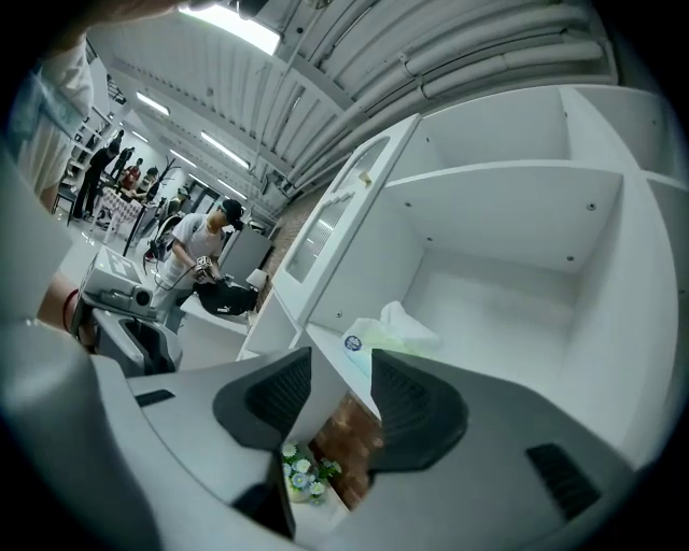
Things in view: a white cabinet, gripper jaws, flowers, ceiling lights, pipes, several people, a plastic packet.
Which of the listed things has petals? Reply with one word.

Flowers

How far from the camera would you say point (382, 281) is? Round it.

That's 37 cm.

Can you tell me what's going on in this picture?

A gripper with dark jaws is held in front of an open white cabinet with a soft packet inside, while several people are busy in the bright room behind.

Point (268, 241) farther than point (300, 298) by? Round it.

Roughly 211 cm farther from the camera.

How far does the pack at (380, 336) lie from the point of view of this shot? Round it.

It's about 21 cm away.

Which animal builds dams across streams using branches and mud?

A beaver

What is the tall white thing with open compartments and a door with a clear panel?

It is a white cabinet with shelves.

